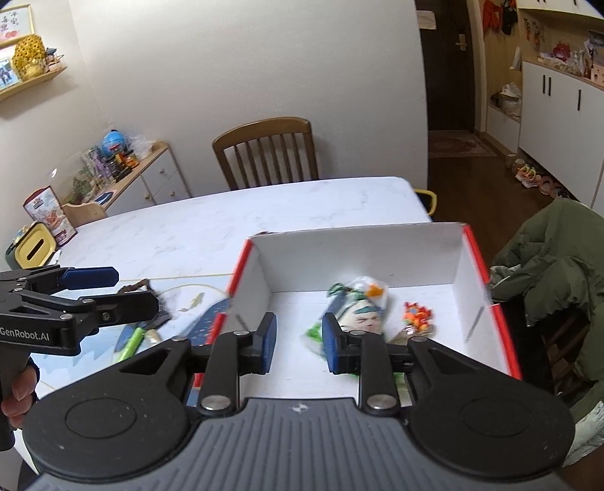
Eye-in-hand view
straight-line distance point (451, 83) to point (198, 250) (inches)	114.7
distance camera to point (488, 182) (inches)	70.0
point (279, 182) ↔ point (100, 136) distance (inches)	40.4
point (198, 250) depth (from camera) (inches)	21.9
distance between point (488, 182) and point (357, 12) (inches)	63.2
